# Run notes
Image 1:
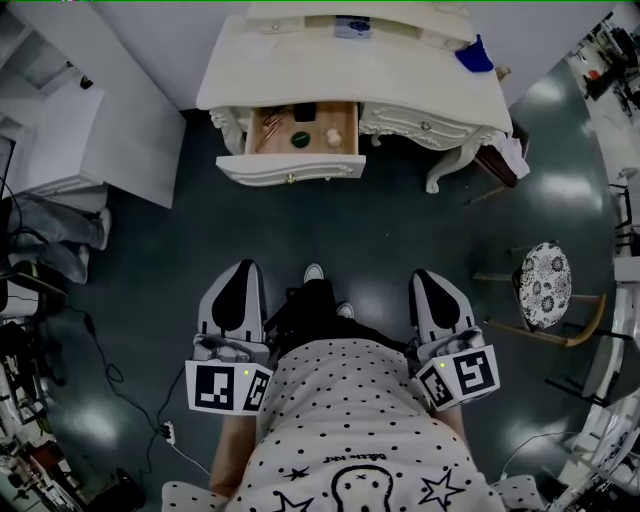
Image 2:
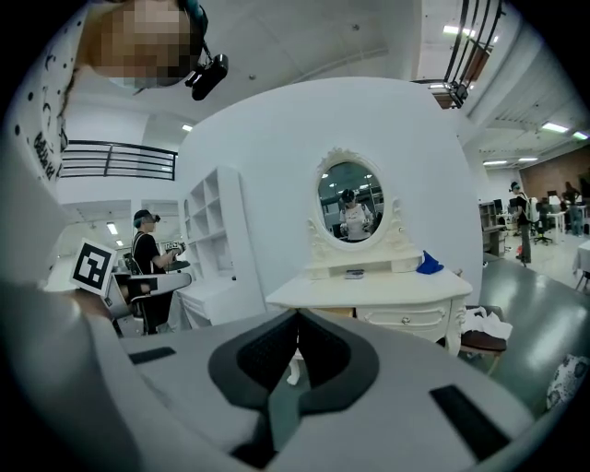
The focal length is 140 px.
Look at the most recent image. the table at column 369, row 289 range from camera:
60 centimetres
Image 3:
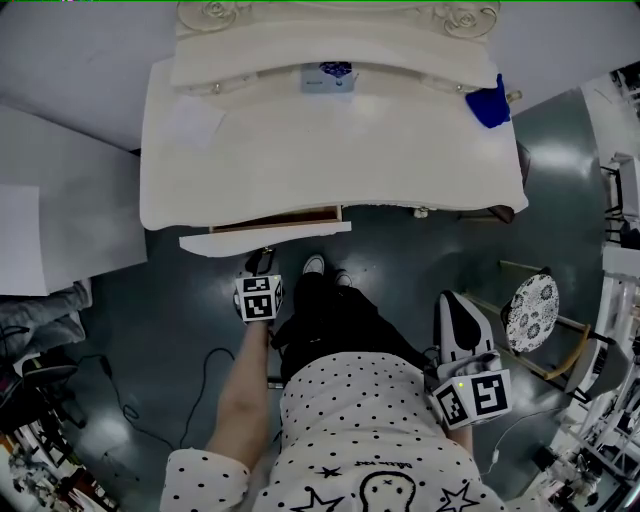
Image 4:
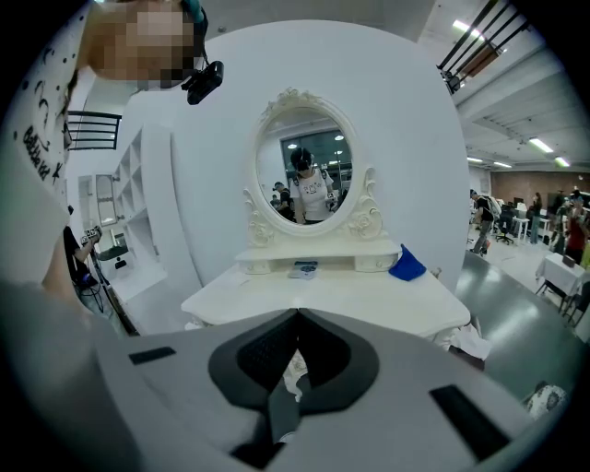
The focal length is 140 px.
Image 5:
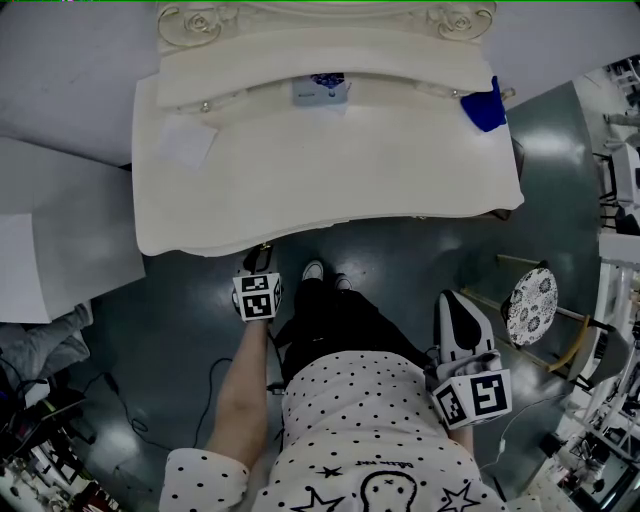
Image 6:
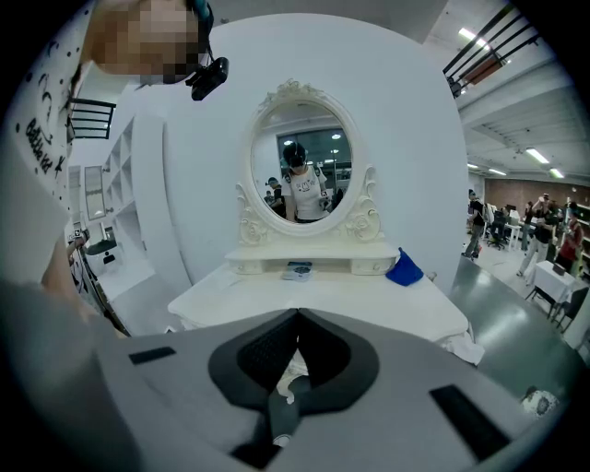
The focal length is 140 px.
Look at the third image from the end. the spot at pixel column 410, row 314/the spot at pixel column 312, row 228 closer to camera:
The spot at pixel column 410, row 314
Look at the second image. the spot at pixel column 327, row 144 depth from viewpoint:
90 centimetres
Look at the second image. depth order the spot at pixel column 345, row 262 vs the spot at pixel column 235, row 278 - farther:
The spot at pixel column 235, row 278
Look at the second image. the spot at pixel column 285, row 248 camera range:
118 centimetres
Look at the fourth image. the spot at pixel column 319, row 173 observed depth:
60 centimetres
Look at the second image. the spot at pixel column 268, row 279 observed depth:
132 centimetres
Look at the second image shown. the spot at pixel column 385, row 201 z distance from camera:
77 centimetres
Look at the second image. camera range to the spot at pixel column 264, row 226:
127 centimetres
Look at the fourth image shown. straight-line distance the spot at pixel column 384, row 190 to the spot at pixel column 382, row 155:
15 centimetres
